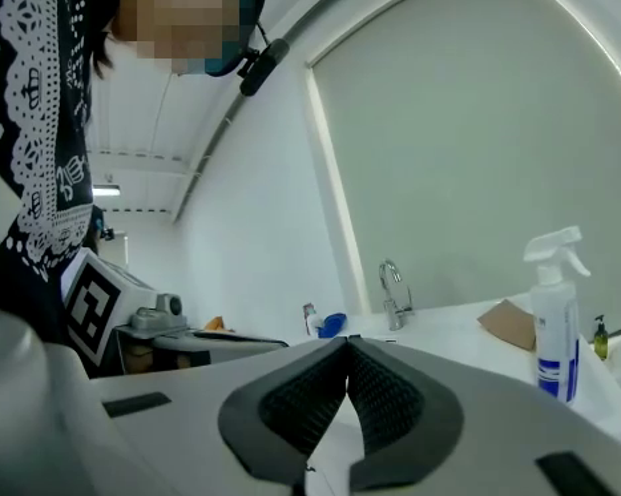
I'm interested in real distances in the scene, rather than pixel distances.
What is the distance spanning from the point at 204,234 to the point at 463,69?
274.8 cm

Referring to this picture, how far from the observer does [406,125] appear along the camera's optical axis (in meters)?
0.759

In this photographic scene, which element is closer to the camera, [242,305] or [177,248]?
[242,305]

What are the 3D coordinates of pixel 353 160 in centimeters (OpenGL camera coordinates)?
(21.9, 47.6, -99.5)

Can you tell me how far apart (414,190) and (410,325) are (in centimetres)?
56.4

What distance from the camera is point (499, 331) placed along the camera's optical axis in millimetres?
334

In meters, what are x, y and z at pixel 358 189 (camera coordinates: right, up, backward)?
(0.244, 0.306, -0.984)

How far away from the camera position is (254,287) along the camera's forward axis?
1479 mm

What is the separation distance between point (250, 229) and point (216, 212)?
2.670 ft

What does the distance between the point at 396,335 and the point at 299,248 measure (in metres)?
0.656

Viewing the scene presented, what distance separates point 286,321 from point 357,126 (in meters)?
1.209

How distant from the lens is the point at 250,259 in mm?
1494

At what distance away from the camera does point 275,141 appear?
121.5 cm

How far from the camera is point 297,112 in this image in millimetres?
1061

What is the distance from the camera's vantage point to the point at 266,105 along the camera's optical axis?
131.6cm

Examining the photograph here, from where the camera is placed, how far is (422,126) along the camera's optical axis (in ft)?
2.315

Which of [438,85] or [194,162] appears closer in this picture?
[438,85]

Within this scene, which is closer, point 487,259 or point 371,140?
point 487,259

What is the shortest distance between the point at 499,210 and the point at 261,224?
1.325 meters

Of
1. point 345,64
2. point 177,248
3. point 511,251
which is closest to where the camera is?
point 511,251

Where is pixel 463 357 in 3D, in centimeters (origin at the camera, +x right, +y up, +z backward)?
(35.0, -27.1, -35.3)

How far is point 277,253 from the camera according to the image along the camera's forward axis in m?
1.229

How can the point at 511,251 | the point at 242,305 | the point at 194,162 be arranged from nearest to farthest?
the point at 511,251 < the point at 242,305 < the point at 194,162
